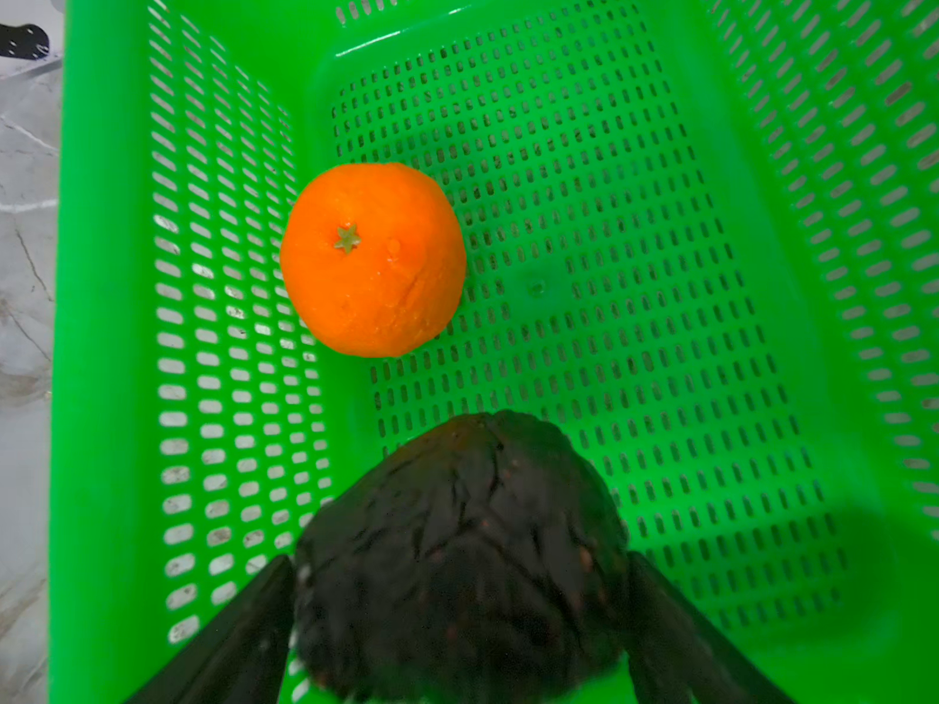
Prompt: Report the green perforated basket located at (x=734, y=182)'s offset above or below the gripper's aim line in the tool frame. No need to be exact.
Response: Move the gripper 0.07 metres up.

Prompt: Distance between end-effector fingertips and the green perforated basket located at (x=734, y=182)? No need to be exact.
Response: My estimate: 0.19 metres.

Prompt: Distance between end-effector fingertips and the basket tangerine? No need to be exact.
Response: My estimate: 0.10 metres.

